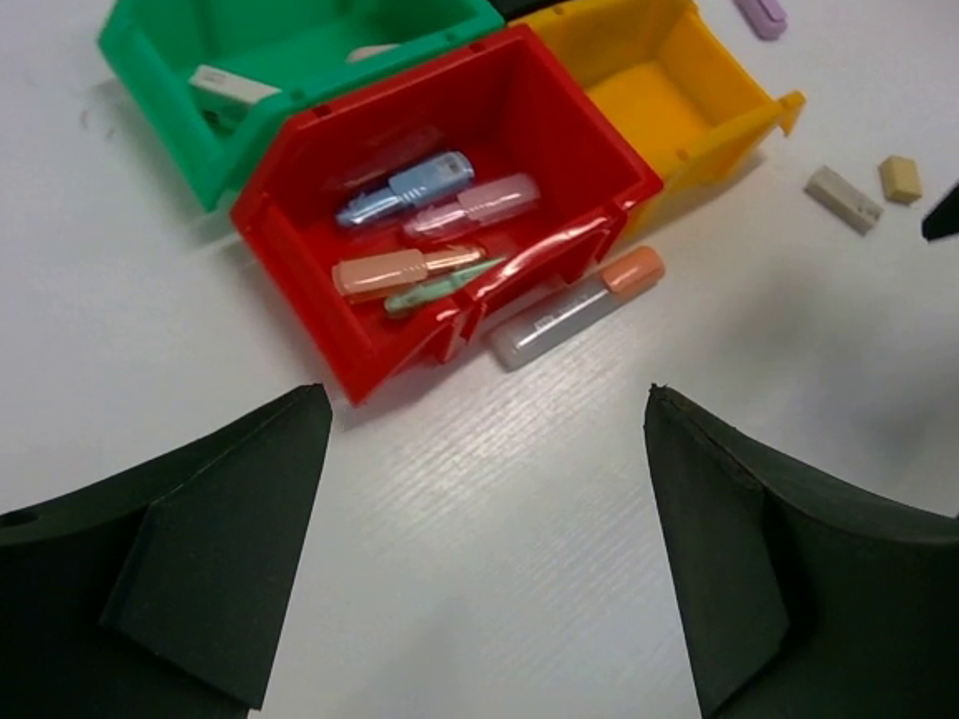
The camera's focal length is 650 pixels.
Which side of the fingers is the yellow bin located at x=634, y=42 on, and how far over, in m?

Should be 0.095 metres to the right.

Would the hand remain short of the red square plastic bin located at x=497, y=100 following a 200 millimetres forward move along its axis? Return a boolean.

True

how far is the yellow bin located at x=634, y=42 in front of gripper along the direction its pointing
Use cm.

34.9 centimetres along the approach axis.

